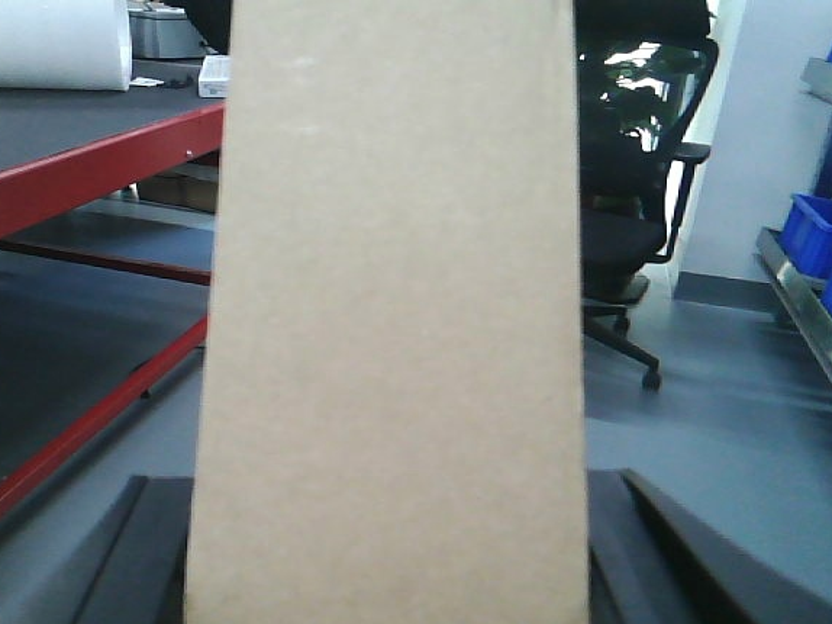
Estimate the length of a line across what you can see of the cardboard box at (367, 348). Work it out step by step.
Physical size ≈ 4.4 cm
Opposite edges: (209, 348), (581, 348)
Size in pixels = 581 - 209 = 372 px
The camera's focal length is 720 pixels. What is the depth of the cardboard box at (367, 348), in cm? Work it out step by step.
Distance = focal length × physical size / size in pixels = 720 × 4.4 / 372 = 8.5 cm
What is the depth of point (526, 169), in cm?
8.7
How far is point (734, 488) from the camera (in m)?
1.719
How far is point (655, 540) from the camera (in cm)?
8.8
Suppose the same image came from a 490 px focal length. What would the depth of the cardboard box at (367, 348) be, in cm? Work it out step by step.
Distance = focal length × physical size / size in pixels = 490 × 4.4 / 372 = 5.8 cm
